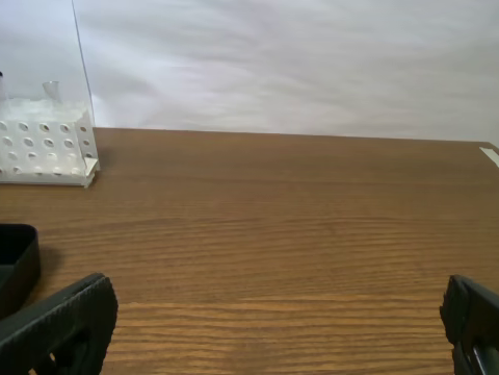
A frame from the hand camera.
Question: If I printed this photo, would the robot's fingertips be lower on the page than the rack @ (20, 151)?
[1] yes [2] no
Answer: 1

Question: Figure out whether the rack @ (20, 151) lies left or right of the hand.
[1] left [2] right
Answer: 1

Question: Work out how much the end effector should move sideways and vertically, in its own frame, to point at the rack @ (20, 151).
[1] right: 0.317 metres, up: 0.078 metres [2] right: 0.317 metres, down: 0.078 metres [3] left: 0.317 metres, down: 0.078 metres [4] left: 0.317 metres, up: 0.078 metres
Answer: 3

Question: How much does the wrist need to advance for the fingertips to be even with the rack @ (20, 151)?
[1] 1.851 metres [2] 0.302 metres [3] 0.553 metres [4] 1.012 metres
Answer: 2

